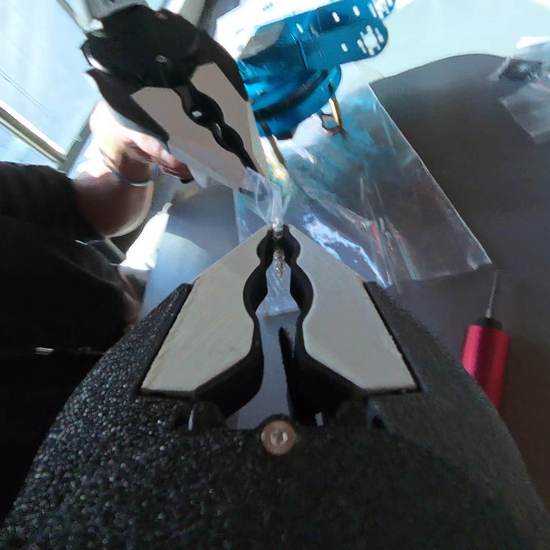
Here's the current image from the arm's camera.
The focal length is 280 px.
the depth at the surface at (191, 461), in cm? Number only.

5.1

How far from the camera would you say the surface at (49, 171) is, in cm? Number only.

35.8

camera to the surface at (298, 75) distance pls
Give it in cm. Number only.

22.6

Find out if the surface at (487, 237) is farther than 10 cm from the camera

Yes

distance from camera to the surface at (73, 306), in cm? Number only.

34.7

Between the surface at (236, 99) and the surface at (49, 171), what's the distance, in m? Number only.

0.317

